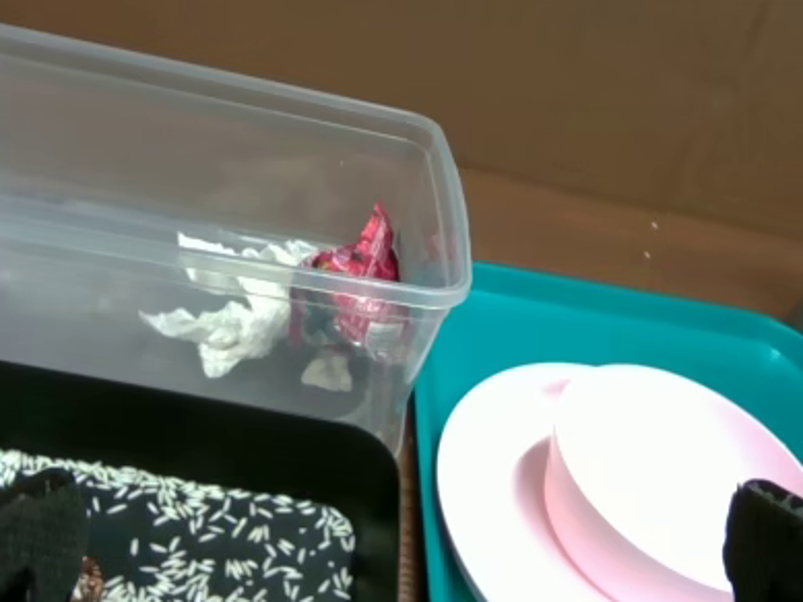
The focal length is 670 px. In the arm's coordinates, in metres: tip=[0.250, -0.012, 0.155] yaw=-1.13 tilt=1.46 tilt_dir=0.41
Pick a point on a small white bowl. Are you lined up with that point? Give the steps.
Small white bowl: pixel (657, 446)
Spot straight below the gripper: below the image
Offset right in the image ≈ 0.146 m
Offset up in the image ≈ 0.150 m
Image right, in the arm's axes = (cos(yaw), sin(yaw)) = (cos(-1.13), sin(-1.13)) = (0.427, -0.904)
Image up, in the arm's axes = (-sin(yaw), cos(yaw)) = (0.904, 0.427)
Move = offset right * image right + offset up * image up = 0.146 * (0.427, -0.904) + 0.150 * (0.904, 0.427) = (0.198, -0.068) m
Target = tip + move = (0.250, -0.012) + (0.198, -0.068) = (0.448, -0.080) m
Length of the move = sqrt(0.198^2 + (-0.068)^2) = 0.209 m
Lined up (within 0.02 m)? 0.209 >= 0.02, so no
